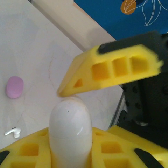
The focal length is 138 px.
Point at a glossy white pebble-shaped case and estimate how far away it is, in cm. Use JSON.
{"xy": [70, 129], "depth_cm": 5.8}
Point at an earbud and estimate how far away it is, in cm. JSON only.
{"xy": [13, 131], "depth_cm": 30.1}
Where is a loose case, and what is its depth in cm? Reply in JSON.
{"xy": [14, 87], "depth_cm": 34.6}
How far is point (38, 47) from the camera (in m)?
0.529
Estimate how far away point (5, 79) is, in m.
0.376
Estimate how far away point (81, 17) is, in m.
0.692
